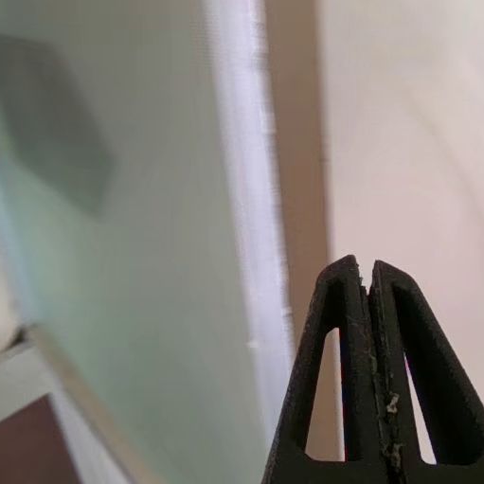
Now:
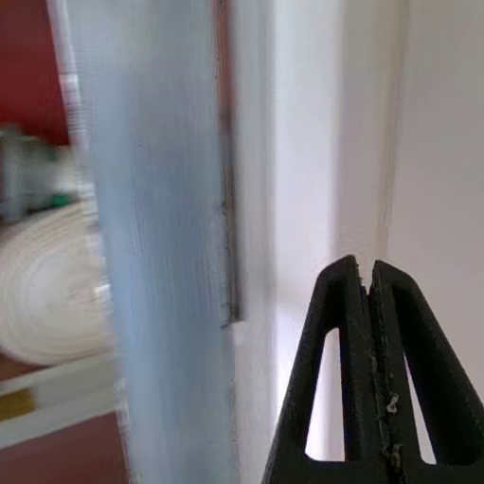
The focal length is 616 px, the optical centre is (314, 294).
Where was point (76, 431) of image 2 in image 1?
out of view
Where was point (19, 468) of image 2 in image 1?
out of view
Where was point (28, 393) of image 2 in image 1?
out of view
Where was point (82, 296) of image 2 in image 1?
out of view
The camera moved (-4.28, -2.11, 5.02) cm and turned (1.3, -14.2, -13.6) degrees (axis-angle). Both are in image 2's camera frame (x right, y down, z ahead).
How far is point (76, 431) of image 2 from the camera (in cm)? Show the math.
In image 1: out of view, so can't triangulate
Estimated depth ≈ 73.2 cm
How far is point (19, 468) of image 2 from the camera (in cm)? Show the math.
In image 1: out of view, so can't triangulate
Estimated depth ≈ 71.2 cm
